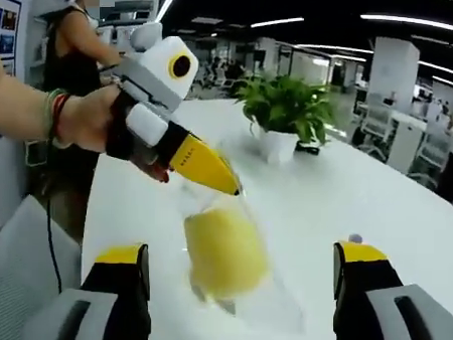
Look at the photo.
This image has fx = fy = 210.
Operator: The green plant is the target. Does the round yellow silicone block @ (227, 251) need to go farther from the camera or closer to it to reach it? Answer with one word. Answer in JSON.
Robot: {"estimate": "farther"}
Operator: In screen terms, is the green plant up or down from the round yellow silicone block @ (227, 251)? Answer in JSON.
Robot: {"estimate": "up"}
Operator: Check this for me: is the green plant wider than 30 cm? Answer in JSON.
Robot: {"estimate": false}
